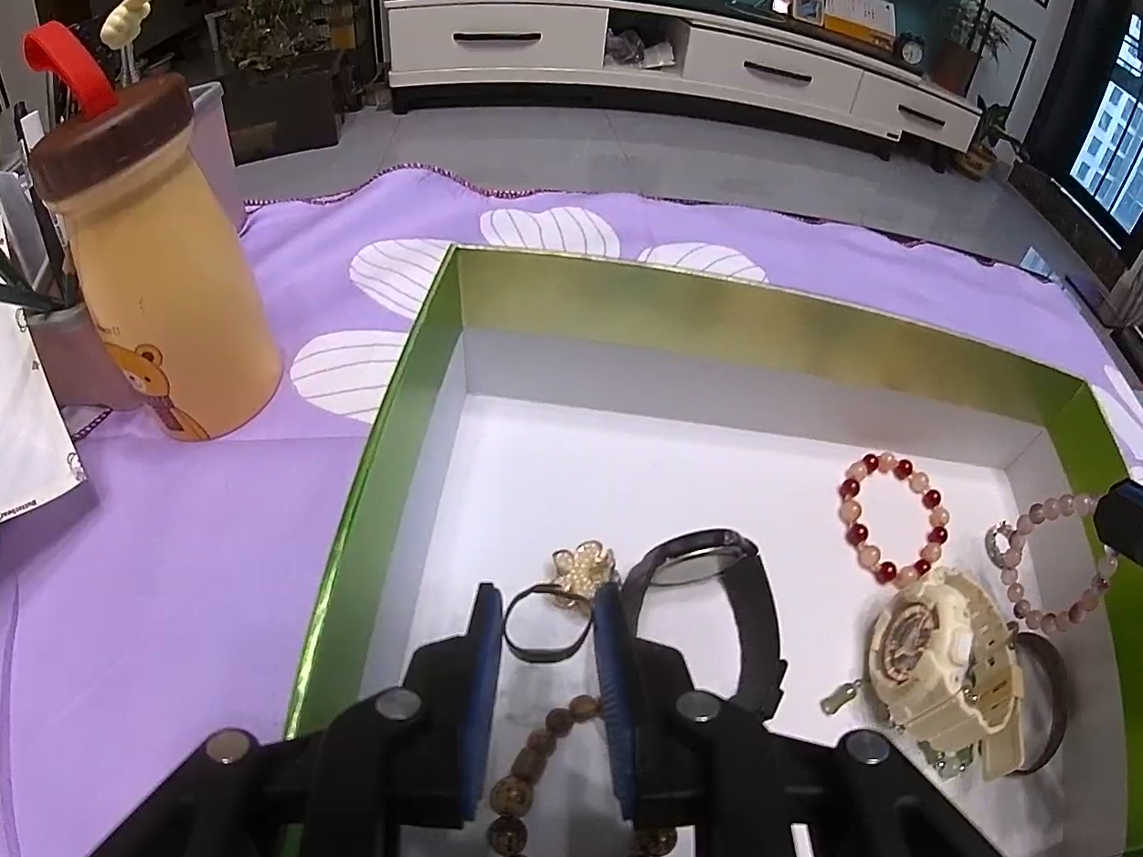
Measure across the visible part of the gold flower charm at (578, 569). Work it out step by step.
True span ≈ 1.9 cm
Opposite edges: (555, 569), (615, 569)
Apparent span = 615 - 555 = 60 px
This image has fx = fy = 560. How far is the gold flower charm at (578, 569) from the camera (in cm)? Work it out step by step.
Depth = focal length × true span / apparent span = 560 × 1.9 / 60 = 17.7 cm
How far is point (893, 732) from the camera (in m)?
0.151
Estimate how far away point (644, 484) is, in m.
0.204
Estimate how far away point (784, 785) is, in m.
0.060
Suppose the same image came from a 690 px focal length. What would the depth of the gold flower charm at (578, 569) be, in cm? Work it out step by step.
Depth = focal length × true span / apparent span = 690 × 1.9 / 60 = 21.9 cm
